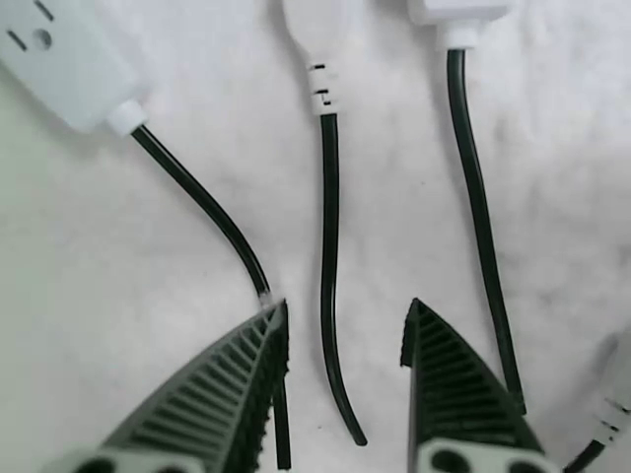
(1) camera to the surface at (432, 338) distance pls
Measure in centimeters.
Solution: Maybe 10.8 cm.
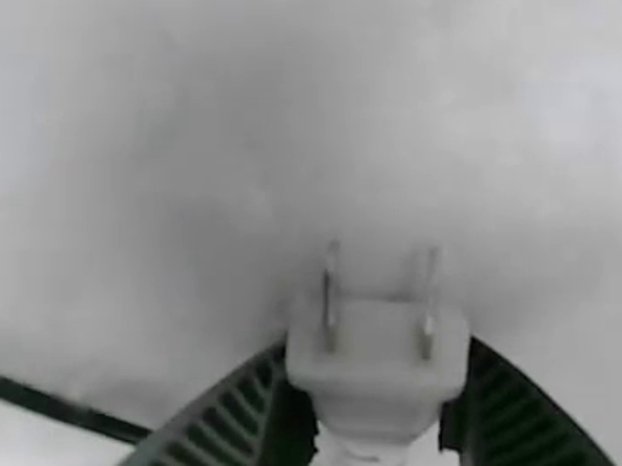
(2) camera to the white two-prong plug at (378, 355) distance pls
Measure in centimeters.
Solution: Maybe 10.9 cm.
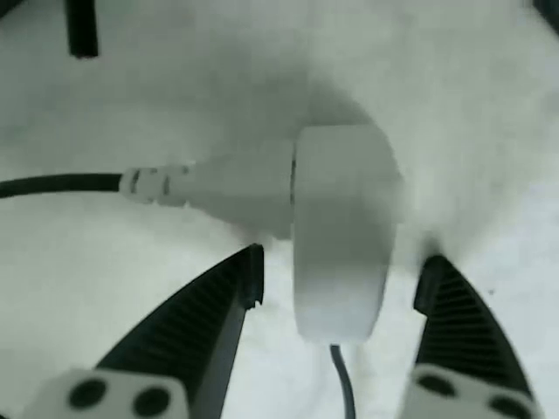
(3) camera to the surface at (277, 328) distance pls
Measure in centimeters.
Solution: Maybe 14.5 cm.
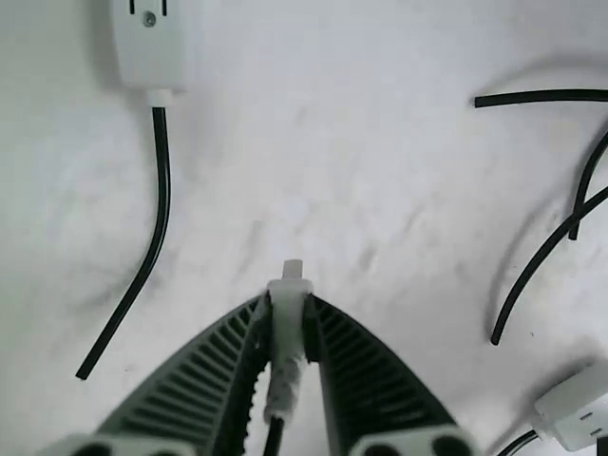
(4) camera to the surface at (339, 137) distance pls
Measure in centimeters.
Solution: Maybe 18.4 cm.
